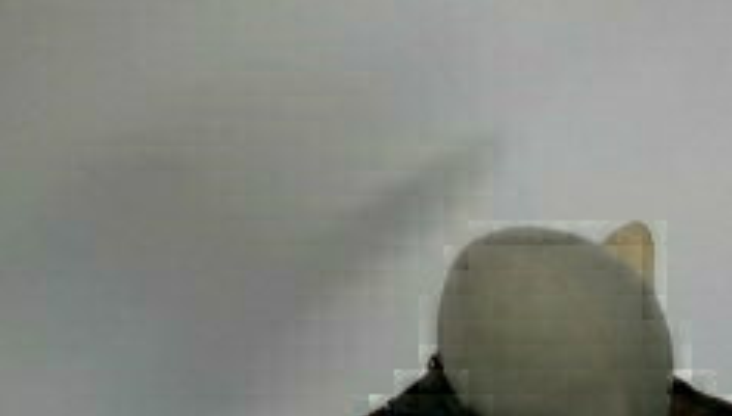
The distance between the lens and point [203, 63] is 28.2 centimeters.
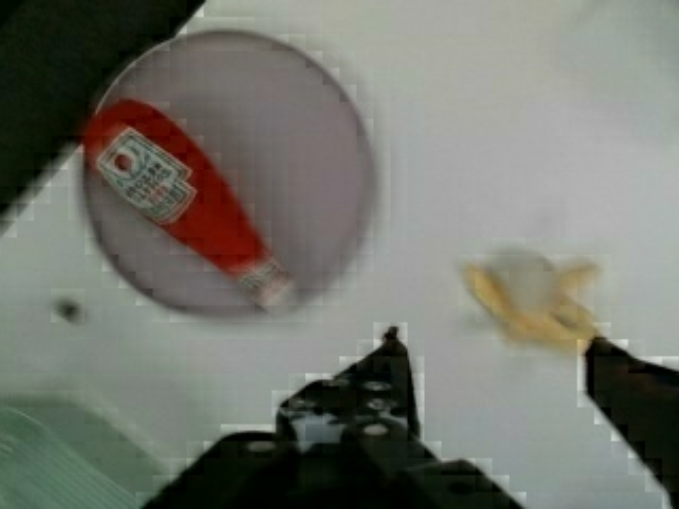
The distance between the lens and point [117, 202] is 58.4 centimeters.
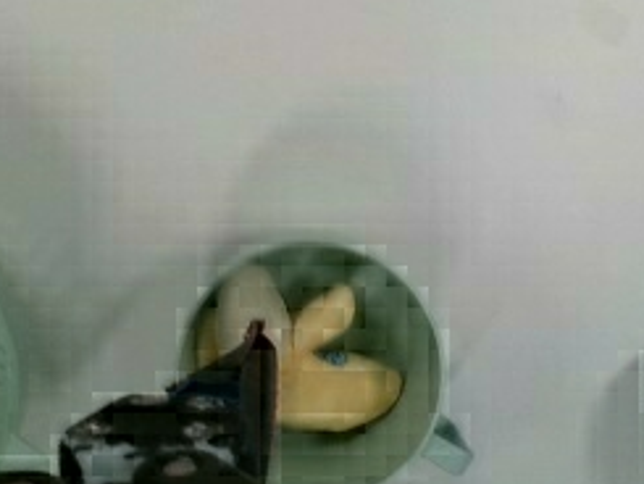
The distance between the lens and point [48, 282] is 40.3 centimeters.
